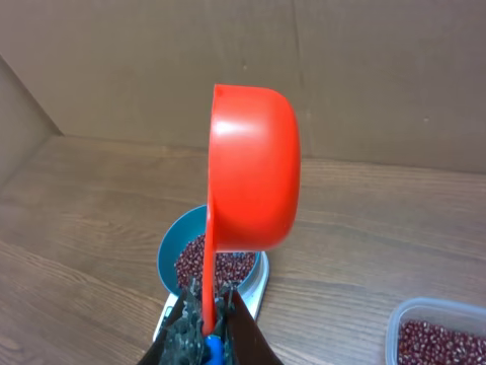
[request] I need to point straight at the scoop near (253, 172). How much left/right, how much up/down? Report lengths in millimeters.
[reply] Right 10mm, then up 37mm.
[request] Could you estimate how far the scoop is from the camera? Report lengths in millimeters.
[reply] 87mm.
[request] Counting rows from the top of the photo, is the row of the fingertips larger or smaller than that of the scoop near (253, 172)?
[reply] Larger.
